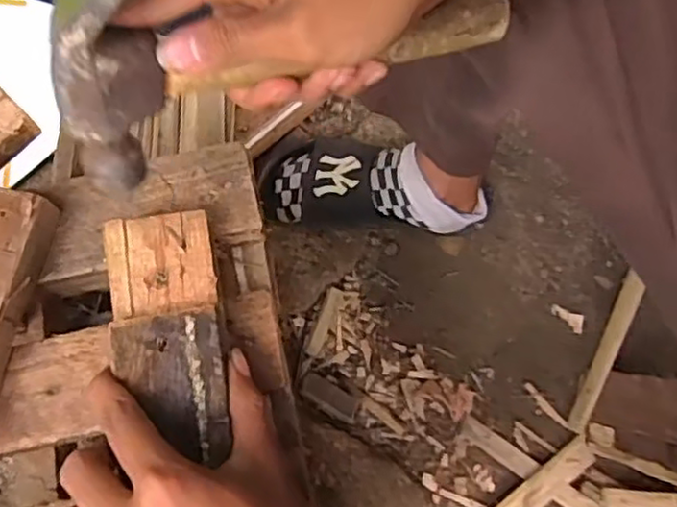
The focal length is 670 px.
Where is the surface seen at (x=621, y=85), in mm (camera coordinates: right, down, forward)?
(162, -99, 393)

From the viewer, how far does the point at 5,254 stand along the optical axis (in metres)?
0.367

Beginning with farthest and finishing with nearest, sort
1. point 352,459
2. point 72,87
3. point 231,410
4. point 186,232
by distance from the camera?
1. point 352,459
2. point 186,232
3. point 231,410
4. point 72,87

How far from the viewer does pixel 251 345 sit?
396 millimetres

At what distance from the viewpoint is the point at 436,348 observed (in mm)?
826

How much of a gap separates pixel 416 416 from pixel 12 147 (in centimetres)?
55.9

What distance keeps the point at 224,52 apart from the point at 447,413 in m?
0.623

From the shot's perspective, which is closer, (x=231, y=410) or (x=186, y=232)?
(x=231, y=410)

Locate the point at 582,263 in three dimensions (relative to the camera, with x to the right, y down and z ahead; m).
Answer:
(0.288, 0.005, 0.845)

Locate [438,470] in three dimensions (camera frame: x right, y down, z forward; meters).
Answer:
(0.104, 0.230, 0.799)

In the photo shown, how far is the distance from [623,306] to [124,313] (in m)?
0.573

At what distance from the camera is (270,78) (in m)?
0.298

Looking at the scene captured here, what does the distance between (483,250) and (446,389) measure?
0.168 meters

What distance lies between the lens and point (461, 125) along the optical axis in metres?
0.607

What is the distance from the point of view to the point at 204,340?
0.355 m

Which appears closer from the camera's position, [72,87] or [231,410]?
[72,87]

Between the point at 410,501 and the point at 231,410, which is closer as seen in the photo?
the point at 231,410

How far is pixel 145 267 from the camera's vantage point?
375 millimetres

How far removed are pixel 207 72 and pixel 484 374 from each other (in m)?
0.630

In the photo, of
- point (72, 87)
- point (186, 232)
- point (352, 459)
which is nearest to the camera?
point (72, 87)

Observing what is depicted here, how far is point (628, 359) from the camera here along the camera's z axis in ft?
2.674

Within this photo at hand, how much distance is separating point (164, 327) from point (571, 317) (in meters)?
0.602

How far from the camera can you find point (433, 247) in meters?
0.839
